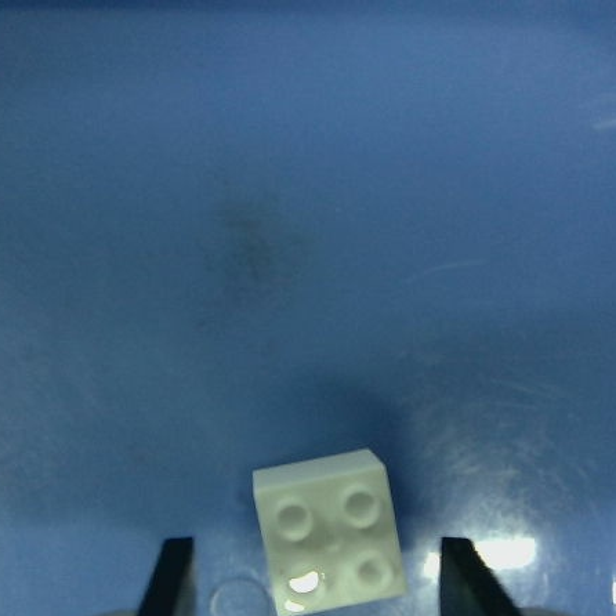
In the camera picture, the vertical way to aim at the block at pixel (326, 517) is up.
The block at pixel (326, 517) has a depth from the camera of 0.155 meters.
